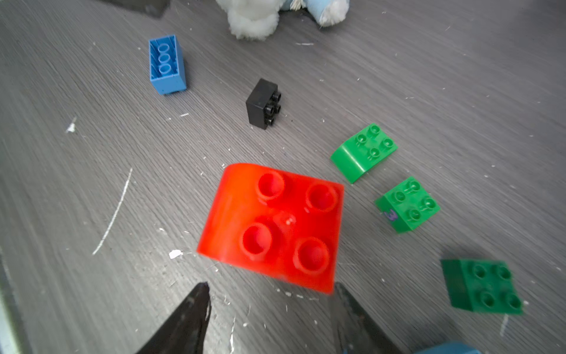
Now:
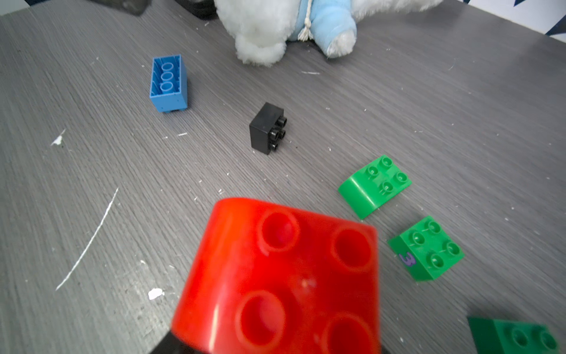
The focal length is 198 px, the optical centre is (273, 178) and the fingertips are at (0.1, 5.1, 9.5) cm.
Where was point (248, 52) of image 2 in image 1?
[241, 27]
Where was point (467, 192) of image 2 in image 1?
[451, 153]
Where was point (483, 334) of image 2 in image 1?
[451, 272]
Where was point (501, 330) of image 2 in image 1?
[465, 267]
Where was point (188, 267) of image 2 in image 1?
[200, 230]
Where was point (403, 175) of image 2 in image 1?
[389, 141]
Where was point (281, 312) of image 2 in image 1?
[269, 236]
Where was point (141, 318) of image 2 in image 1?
[166, 273]
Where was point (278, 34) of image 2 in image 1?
[270, 4]
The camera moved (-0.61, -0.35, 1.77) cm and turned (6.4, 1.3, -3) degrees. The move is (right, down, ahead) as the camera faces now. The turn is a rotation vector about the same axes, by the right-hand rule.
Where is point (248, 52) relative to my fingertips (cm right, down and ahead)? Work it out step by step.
In image 1: (241, 27)
Lens distortion: small
With the camera's turn undone = (241, 27) rotated by (-6.4, -1.3, 3) degrees = (246, 58)
Parallax in y = 58 − 52 = 6 px, too small to triangulate
Depth by eye ≈ 24.8 cm
Right of the camera ≈ -3.1 cm
Down from the camera ≈ -14.7 cm
From the fingertips = (right, down, depth) − fingertips = (-3.1, -14.7, 24.8) − (0.1, 5.1, 9.5) = (-3.2, -19.8, 15.3) cm
Would the fingertips close on that exact spot? no
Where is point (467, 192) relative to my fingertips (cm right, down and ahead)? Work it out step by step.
In image 1: (451, 153)
Lens distortion: small
With the camera's turn undone = (451, 153) rotated by (-6.4, -1.3, 3) degrees = (443, 184)
Parallax in x = 443 − 467 = -24 px
Pixels from centre = 443 − 273 = 170 px
Depth = (focal length × move right − pixels from centre × move ahead) / parallax = (198 × (-0.61) − 170 × 1.77) / (-24) = (-120.78 − 300.9) / (-24) = -421.68 / (-24) = 17.6 cm
Right of the camera = (x − centre x) × depth / focal length = (467 − 273) × 17.6 / 198 = 17.2 cm
Down from the camera = (y − centre y) × depth / focal length = (192 − 178) × 17.6 / 198 = 1.2 cm
From the fingertips = (right, down, depth) − fingertips = (17.2, 1.2, 17.6) − (0.1, 5.1, 9.5) = (17.1, -3.9, 8.1) cm
Would the fingertips close on that exact spot? no
